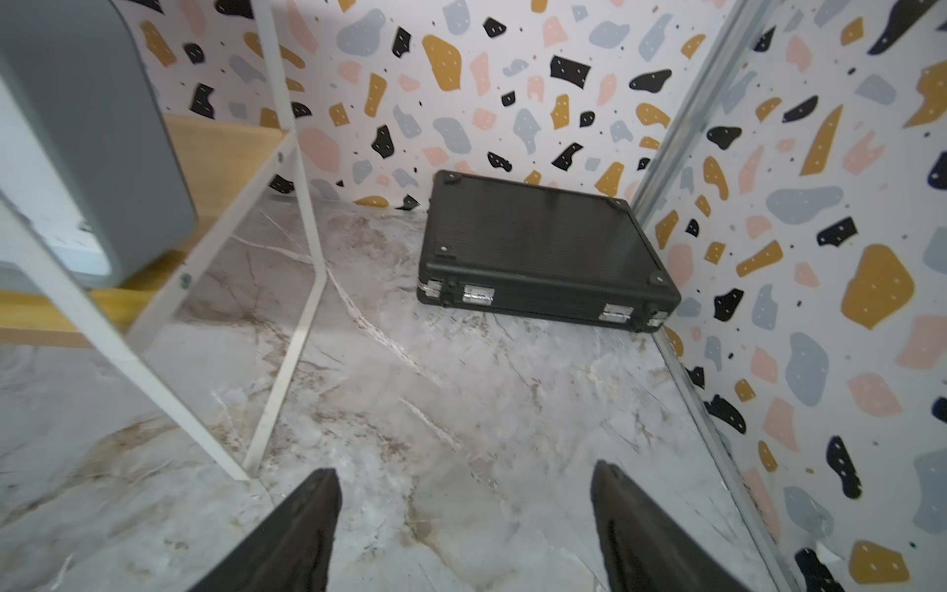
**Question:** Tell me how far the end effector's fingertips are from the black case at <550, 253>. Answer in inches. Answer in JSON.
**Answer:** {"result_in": 12.6}

